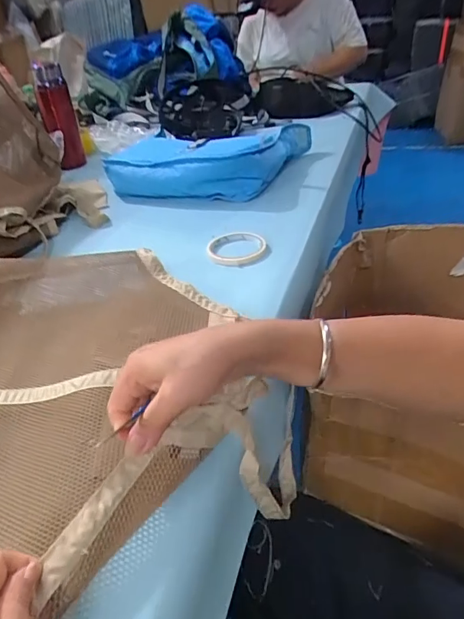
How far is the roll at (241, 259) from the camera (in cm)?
68.9
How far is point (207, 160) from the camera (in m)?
0.899
